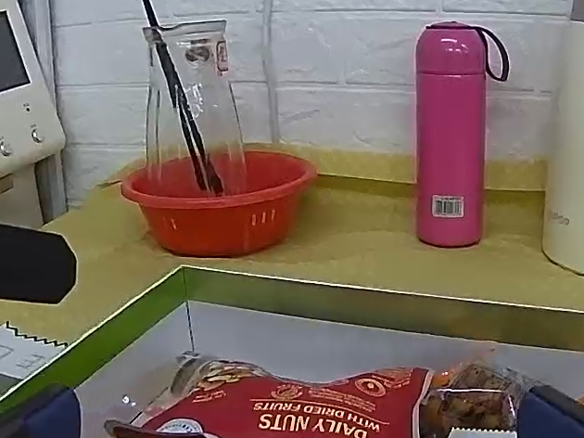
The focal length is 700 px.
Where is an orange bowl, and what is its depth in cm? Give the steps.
Position in the image: (241, 224)
Edges: (146, 219), (301, 193)
Size in the image = √((301 − 146)² + (219 − 193)²) = 157 px
True size ≈ 14.2 cm
Distance = focal length × true size / size in the image = 700 × 14.2 / 157 = 63.3 cm
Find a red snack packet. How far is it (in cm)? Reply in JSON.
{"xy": [354, 429], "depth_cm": 27.7}
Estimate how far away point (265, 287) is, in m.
0.401
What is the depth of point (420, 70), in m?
0.602
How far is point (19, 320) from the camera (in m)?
0.506
